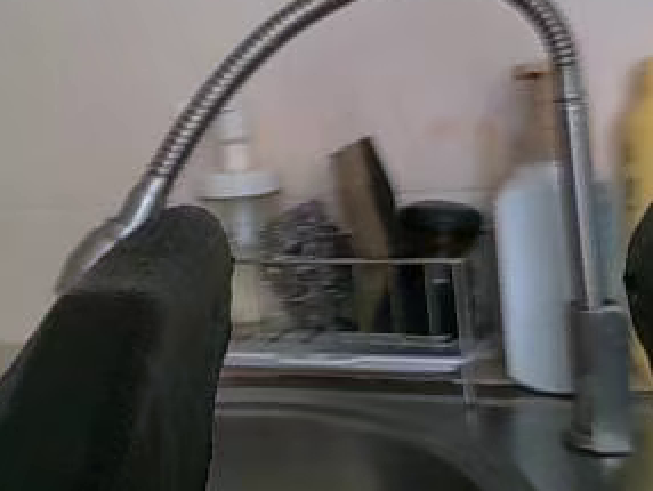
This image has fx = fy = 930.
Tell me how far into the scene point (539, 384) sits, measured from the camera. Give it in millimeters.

Approximately 511 millimeters.

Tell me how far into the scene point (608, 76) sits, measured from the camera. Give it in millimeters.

Approximately 512 millimeters.

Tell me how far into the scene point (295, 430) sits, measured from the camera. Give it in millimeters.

Approximately 531 millimeters.

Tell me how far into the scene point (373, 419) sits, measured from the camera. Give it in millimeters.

Approximately 514 millimeters.

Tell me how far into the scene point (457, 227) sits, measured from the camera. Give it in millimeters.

Approximately 535 millimeters.

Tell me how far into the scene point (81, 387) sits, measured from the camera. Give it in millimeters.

Approximately 64 millimeters.

